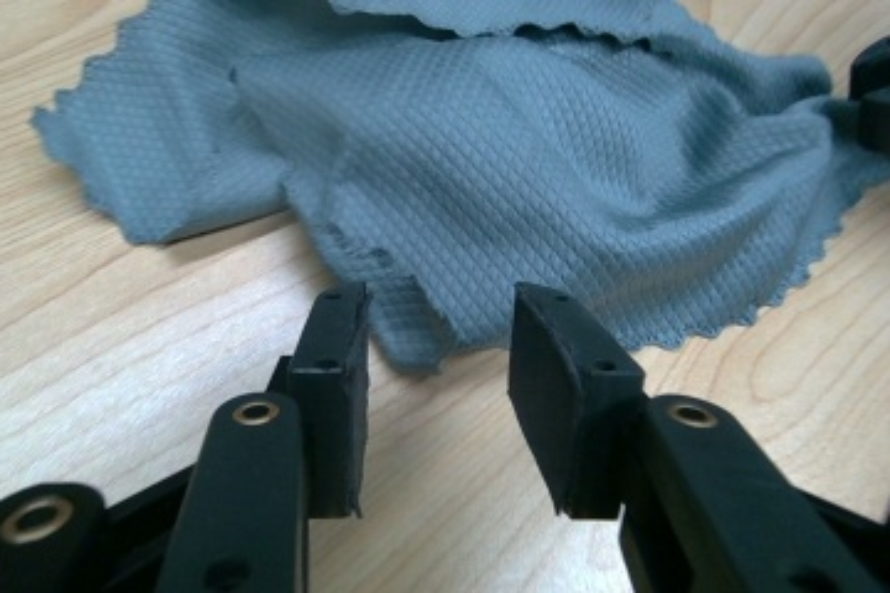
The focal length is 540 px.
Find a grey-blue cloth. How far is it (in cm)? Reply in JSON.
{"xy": [495, 142], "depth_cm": 11.8}
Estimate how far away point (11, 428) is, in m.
0.12
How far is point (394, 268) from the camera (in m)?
0.12
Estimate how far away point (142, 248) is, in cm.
14.0
